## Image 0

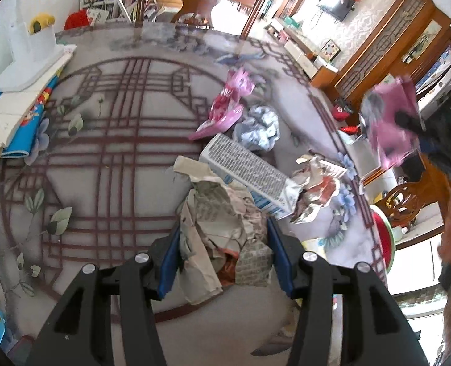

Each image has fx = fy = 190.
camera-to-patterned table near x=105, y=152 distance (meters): 0.198
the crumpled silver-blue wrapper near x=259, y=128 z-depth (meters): 0.225
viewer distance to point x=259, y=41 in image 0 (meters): 0.491
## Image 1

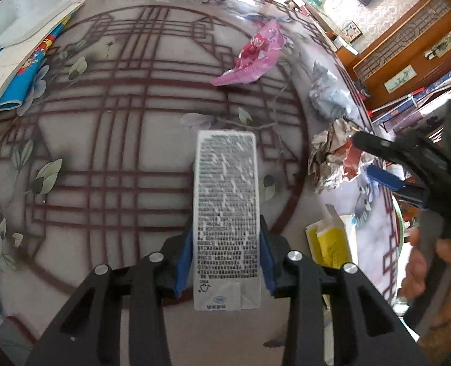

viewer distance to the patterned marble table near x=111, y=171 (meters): 0.138
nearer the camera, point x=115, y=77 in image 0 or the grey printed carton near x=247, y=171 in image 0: grey printed carton near x=247, y=171 in image 0
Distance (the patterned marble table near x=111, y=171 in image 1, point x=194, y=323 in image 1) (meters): 0.147
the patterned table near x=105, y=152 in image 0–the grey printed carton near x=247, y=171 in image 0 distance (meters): 0.172
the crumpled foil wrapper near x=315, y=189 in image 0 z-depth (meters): 0.218
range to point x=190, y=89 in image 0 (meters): 0.288
